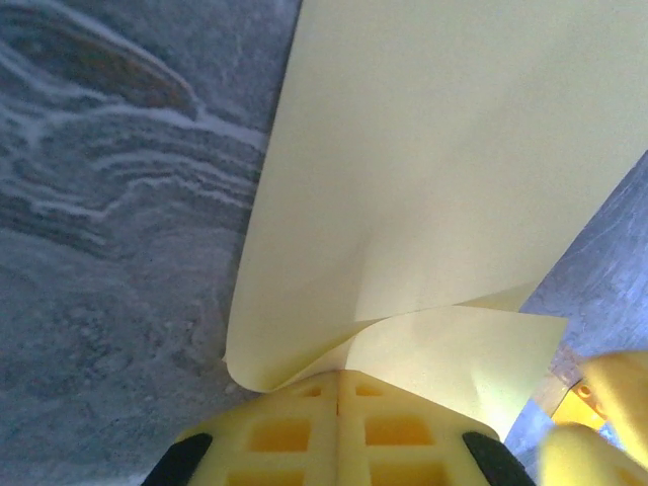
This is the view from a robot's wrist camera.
The depth of the spot at pixel <246, 359> is 3 inches.
The depth of the spot at pixel <345, 322> is 3 inches.
The depth of the spot at pixel <313, 394> is 3 inches.
A string stretched from the spot at pixel <301, 257> to the spot at pixel <246, 359> would measure 1 inch.
